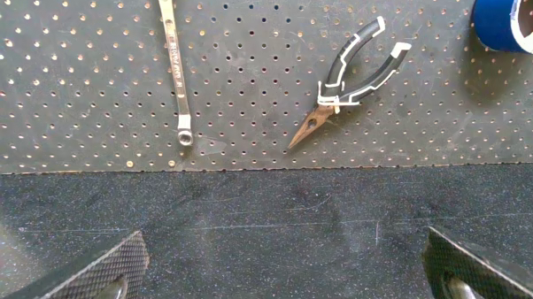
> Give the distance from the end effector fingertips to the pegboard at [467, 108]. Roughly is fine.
37 cm.
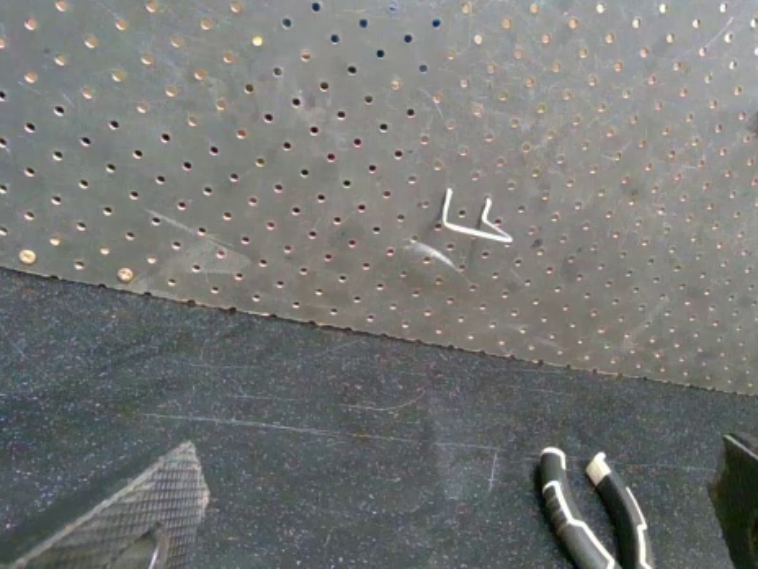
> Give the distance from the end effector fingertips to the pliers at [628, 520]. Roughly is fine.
25 cm.
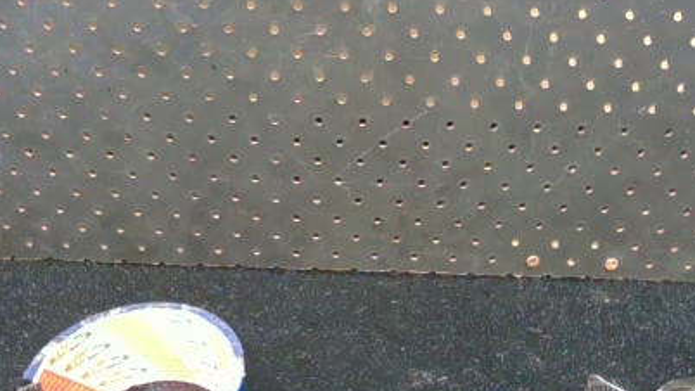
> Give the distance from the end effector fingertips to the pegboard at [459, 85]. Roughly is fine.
26 cm.
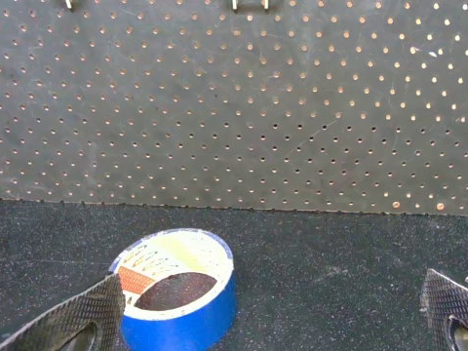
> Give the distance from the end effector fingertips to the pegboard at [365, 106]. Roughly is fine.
26 cm.
